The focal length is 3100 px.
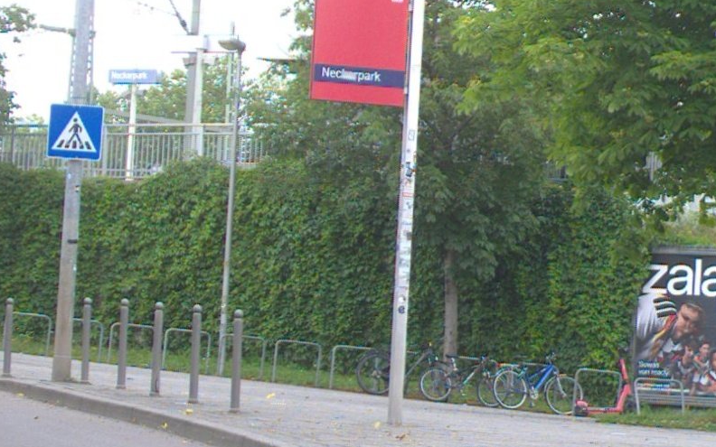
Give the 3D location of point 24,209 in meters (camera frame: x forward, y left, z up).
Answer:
(63.35, 6.76, 0.29)

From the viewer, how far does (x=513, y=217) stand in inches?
2176

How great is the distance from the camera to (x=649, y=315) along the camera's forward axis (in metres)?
55.8

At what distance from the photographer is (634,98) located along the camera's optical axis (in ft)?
118

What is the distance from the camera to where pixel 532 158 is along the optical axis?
185ft

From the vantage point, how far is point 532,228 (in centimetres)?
5547

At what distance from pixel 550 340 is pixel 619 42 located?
69.6ft

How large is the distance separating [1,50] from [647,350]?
15010 millimetres

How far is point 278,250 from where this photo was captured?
2374 inches

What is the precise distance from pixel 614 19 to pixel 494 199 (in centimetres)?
1907

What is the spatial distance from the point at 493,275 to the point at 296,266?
5.08 m

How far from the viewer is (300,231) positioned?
2362 inches

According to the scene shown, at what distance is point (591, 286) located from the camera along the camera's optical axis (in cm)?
5606

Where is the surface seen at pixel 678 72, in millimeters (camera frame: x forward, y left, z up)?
(36354, -3765, 1770)

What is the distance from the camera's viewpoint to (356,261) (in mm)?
59047

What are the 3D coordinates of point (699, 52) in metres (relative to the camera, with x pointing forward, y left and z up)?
(35.41, -3.91, 1.95)
